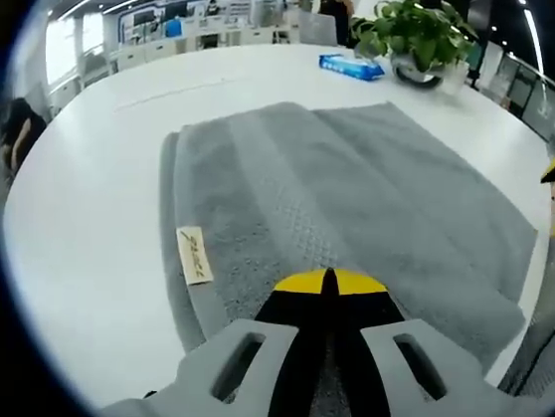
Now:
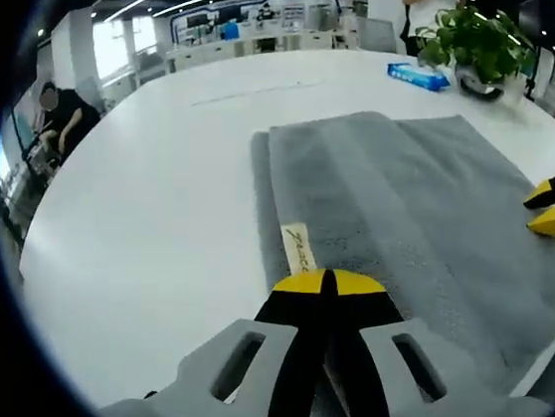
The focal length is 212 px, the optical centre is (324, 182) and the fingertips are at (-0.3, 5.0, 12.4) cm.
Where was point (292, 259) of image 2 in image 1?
[186, 264]
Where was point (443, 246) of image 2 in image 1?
[356, 241]
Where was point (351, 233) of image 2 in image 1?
[249, 233]
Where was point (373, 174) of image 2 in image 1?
[279, 167]
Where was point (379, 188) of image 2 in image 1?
[284, 181]
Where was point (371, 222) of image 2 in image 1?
[271, 220]
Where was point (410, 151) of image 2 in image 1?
[324, 140]
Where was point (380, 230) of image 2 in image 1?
[281, 228]
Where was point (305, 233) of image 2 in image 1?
[200, 236]
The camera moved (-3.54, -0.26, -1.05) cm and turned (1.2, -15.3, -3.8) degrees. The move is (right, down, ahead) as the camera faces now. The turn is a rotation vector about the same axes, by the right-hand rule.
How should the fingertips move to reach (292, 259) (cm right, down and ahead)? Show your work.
Same point in image 1: (186, 264)
Lens distortion: too large to triangulate
Estimated depth ≈ 12.8 cm
Right of the camera ≈ -2.1 cm
Down from the camera ≈ 4.9 cm
From the fingertips = (right, down, depth) − fingertips = (-2.1, 4.9, 12.8) − (-0.3, 5.0, 12.4) = (-1.8, -0.1, 0.4) cm
Between the fingers? yes
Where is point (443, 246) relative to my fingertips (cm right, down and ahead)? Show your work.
Same point in image 1: (356, 241)
Lens distortion: too large to triangulate
Estimated depth ≈ 13.6 cm
Right of the camera ≈ 9.0 cm
Down from the camera ≈ 4.8 cm
From the fingertips = (right, down, depth) − fingertips = (9.0, 4.8, 13.6) − (-0.3, 5.0, 12.4) = (9.3, -0.2, 1.2) cm
Between the fingers? no
